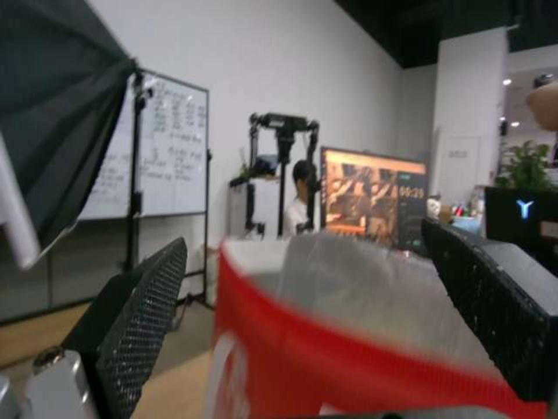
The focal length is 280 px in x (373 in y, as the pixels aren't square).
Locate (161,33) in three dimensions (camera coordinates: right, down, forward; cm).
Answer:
(-94.4, -109.0, 230.8)

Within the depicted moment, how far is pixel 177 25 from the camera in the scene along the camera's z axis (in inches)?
94.16

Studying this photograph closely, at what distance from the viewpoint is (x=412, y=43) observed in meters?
5.28

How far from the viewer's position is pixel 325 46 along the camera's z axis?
148.96 inches

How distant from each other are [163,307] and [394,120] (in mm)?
5921

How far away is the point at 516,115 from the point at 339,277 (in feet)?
19.62

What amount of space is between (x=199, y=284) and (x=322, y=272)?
2.59 m

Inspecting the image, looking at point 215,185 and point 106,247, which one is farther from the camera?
point 215,185

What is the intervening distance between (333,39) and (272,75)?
127.2 centimetres

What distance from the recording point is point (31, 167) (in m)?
0.65

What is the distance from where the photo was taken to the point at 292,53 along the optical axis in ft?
11.04

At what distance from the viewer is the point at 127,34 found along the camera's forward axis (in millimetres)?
2124

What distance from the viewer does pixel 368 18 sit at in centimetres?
447.3

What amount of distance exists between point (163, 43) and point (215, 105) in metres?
0.59

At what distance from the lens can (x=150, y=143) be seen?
7.325ft

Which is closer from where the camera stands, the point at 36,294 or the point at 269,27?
the point at 36,294

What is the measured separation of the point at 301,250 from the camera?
1.351ft

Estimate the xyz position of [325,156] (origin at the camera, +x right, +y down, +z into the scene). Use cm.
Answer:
(21.5, -18.0, 124.5)

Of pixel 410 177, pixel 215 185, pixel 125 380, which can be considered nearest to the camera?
pixel 125 380

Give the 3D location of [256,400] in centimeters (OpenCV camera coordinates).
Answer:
(-1.4, 9.6, 19.1)

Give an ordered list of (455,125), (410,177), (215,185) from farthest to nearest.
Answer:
(455,125)
(215,185)
(410,177)

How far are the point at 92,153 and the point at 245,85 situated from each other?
2.31m
